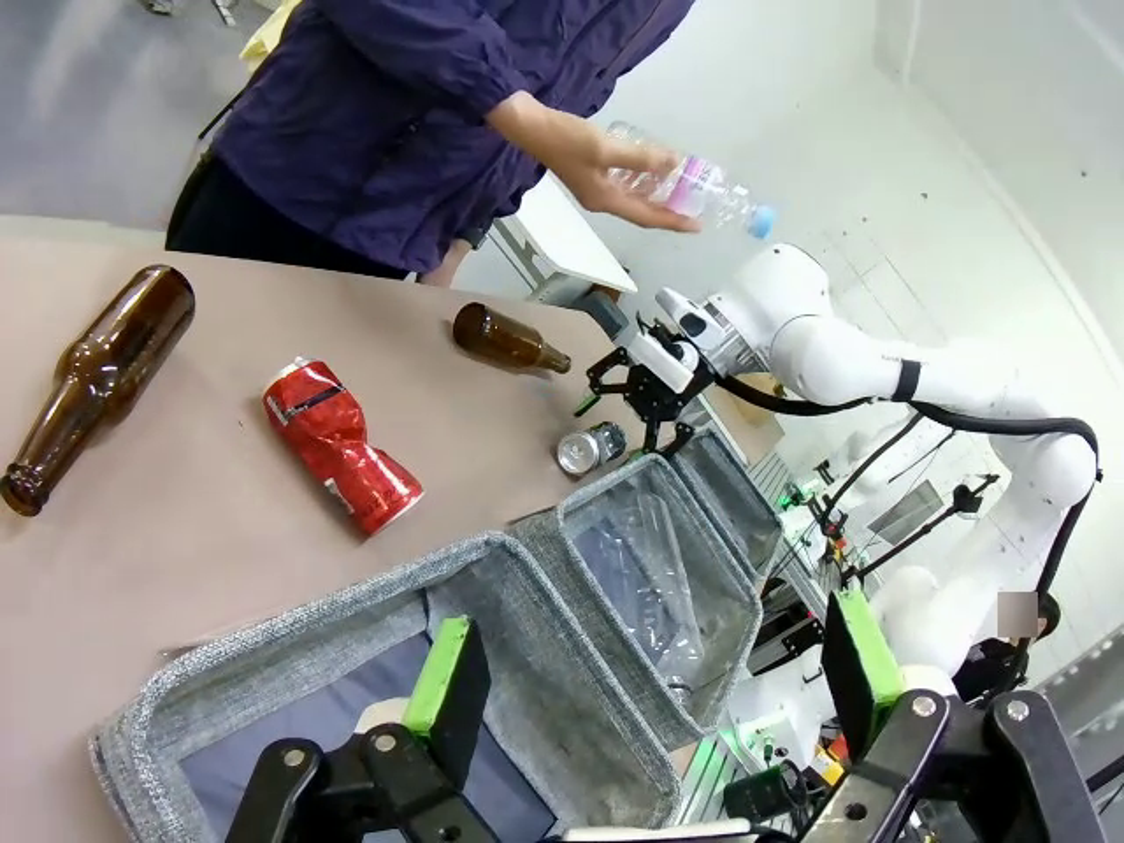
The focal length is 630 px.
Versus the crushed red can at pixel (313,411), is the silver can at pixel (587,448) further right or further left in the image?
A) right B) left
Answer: A
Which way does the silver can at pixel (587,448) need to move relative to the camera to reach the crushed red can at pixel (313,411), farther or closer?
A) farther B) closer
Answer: B
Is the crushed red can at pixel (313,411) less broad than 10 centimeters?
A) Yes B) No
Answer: A
